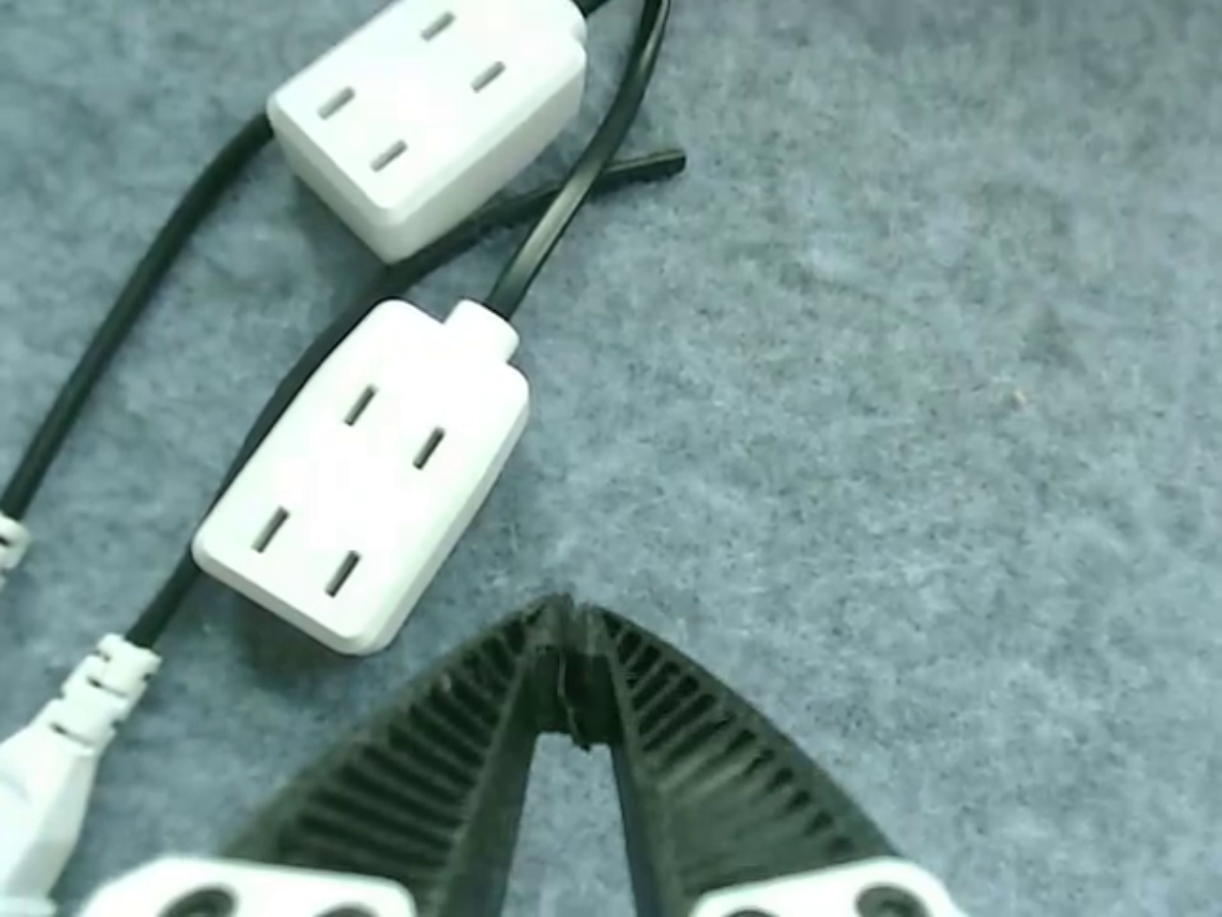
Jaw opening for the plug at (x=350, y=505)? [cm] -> approx. 3.1cm
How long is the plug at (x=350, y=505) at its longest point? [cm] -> approx. 5.7cm
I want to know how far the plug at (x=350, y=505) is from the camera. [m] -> approx. 0.123m
